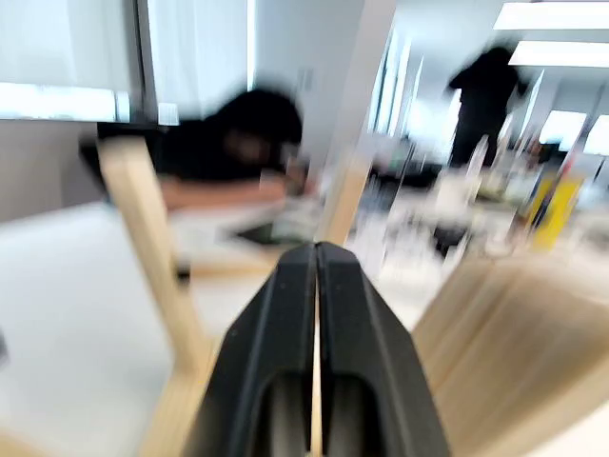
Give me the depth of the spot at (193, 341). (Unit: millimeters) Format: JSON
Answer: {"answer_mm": 263}
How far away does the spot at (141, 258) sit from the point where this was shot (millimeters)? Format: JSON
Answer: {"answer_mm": 218}
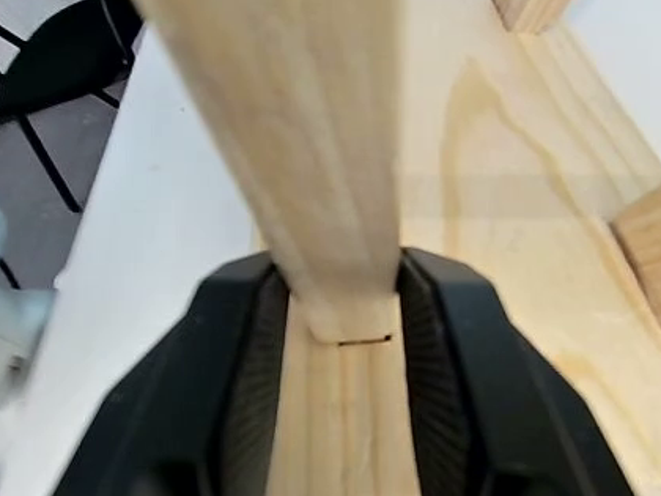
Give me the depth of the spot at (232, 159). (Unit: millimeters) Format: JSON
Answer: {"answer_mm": 63}
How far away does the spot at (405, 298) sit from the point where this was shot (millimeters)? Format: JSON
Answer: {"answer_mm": 88}
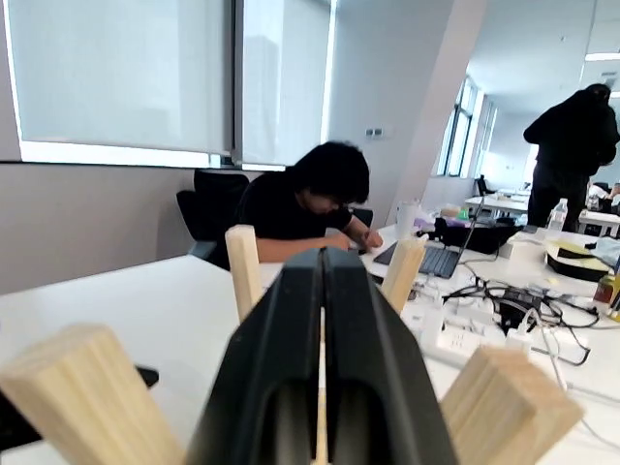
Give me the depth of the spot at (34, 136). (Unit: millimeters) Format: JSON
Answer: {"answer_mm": 1305}
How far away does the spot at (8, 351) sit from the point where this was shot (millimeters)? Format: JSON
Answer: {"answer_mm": 421}
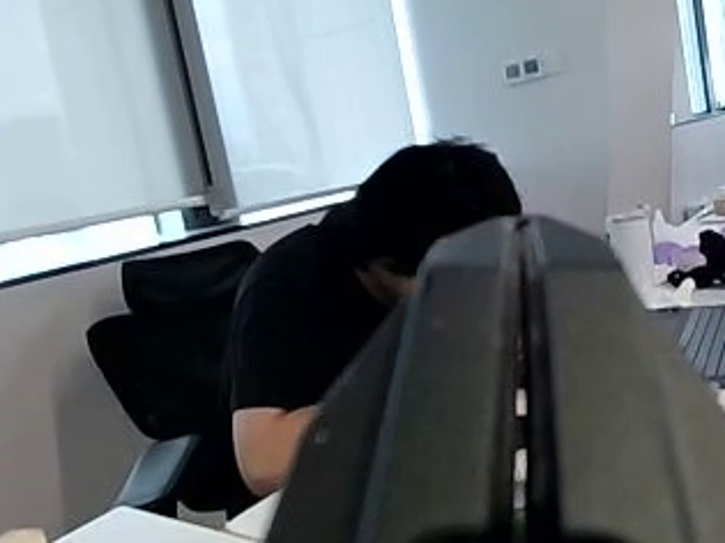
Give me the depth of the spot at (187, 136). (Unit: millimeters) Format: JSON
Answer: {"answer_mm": 2268}
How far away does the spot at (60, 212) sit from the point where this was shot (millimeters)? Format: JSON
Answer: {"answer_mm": 2000}
